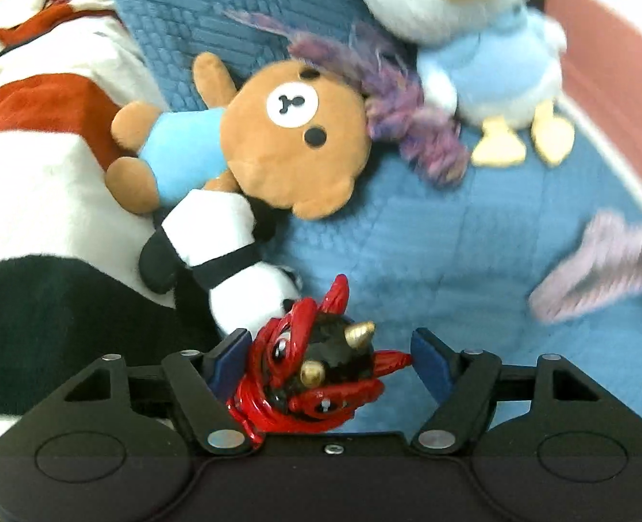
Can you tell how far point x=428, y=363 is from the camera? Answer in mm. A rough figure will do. 118 millimetres
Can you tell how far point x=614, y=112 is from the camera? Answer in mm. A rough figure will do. 229 millimetres
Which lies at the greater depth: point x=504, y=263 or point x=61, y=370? point x=504, y=263
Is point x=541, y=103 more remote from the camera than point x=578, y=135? no
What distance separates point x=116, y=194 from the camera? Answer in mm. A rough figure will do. 232 millimetres
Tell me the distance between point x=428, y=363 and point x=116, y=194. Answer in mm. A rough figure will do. 235 millimetres
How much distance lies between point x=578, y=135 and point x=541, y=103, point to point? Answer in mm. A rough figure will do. 79 millimetres
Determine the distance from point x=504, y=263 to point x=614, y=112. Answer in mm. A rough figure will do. 201 millimetres
